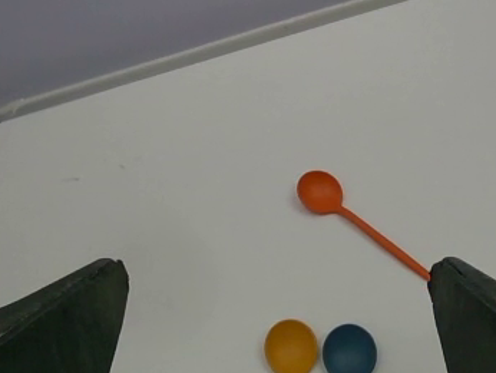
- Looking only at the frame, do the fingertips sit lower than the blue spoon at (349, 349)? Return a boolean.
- False.
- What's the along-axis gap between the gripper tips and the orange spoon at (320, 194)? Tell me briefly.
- Still 255 mm.
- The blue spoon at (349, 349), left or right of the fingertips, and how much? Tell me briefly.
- Best guess: 45 mm to the right.
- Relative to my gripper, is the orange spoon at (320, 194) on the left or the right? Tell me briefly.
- That's right.
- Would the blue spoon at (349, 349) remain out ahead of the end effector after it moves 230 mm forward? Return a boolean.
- False
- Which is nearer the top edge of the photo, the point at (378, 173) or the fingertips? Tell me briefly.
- The point at (378, 173) is nearer the top of the photo than the fingertips.
